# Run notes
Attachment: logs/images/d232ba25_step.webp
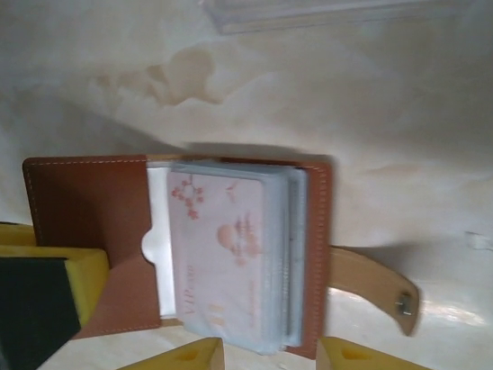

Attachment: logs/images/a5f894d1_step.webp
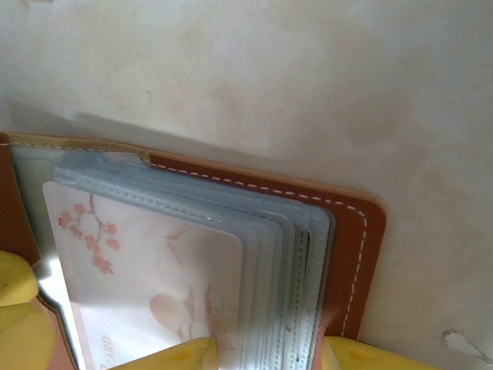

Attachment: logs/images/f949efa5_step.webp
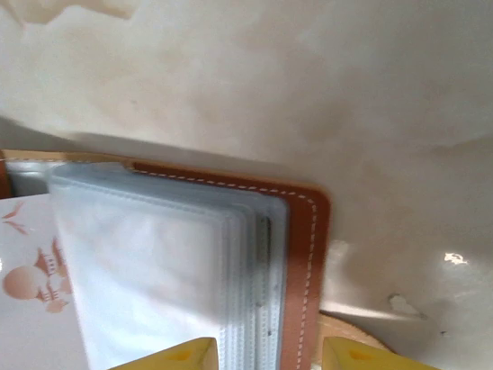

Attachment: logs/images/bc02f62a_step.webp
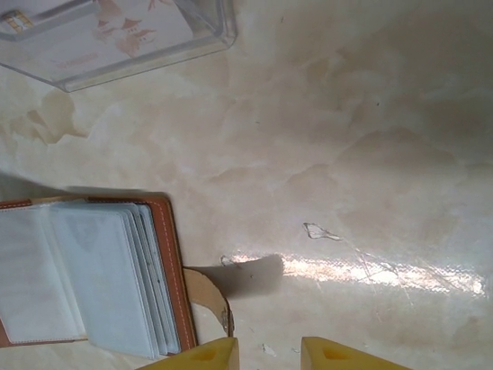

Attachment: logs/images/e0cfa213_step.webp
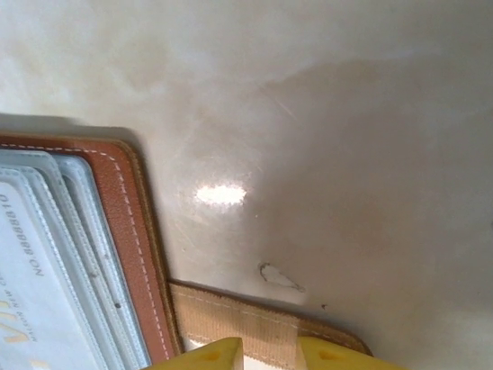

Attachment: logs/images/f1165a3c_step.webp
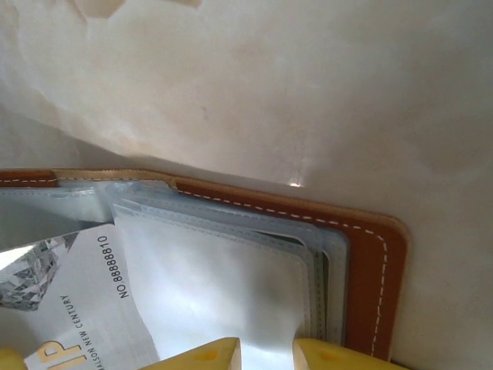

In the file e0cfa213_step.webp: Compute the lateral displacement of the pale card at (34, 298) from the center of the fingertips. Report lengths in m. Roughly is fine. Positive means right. -0.07
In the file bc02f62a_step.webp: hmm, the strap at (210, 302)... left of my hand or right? left
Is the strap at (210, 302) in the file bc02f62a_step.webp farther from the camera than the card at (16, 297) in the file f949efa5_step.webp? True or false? true
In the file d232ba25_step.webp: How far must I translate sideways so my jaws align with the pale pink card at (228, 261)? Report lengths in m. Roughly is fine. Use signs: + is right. -0.02
